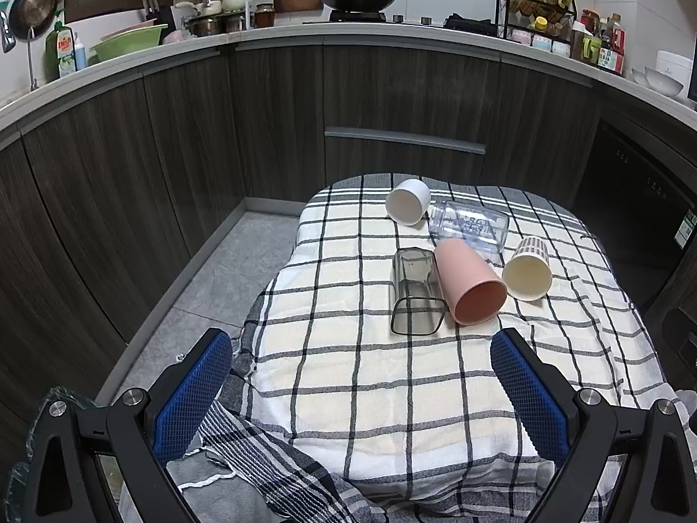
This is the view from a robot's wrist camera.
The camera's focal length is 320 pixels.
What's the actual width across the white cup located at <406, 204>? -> 84 millimeters
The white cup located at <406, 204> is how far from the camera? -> 527 millimeters
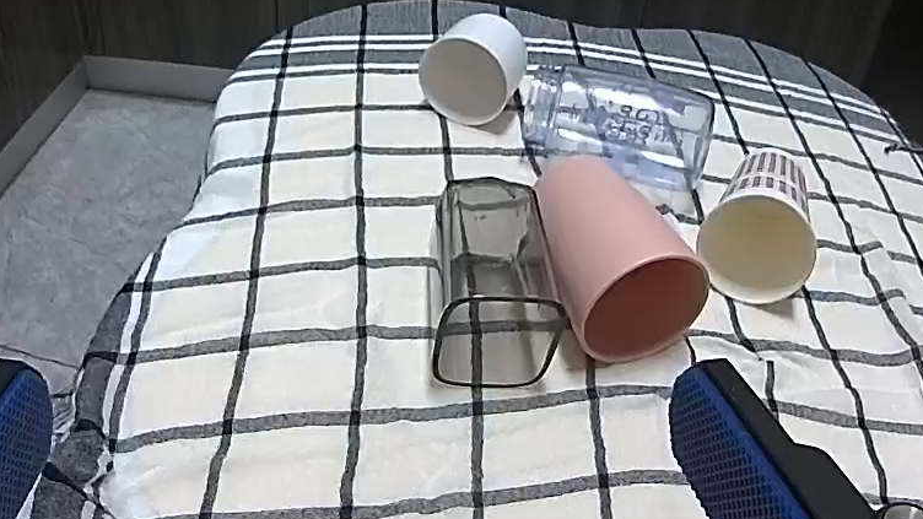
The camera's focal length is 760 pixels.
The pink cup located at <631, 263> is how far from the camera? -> 345 millimeters
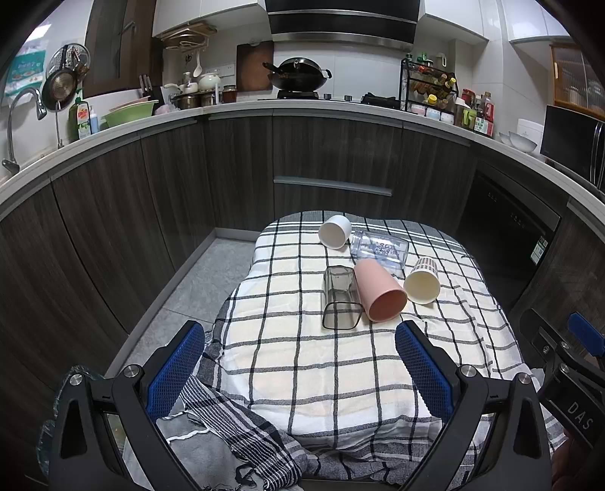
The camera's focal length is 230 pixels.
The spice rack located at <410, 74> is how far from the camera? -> 942 millimeters
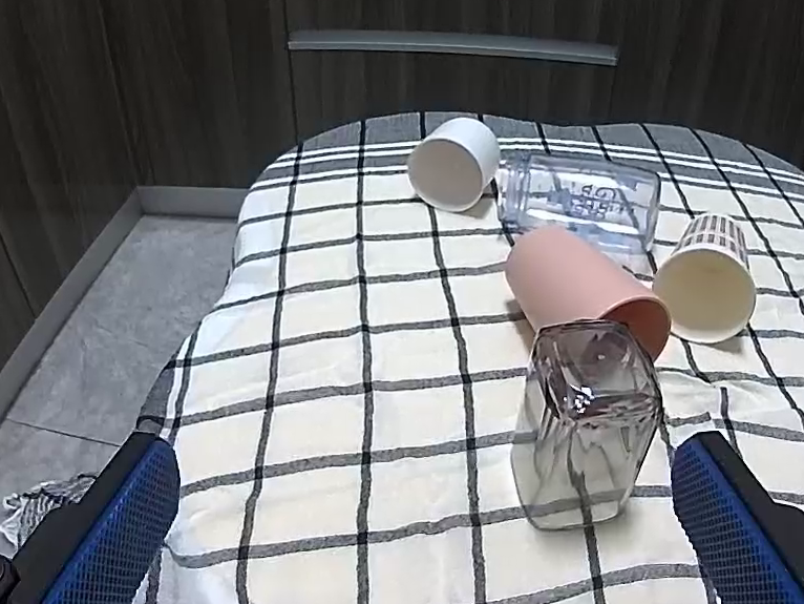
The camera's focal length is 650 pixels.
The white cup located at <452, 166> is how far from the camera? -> 536 millimeters
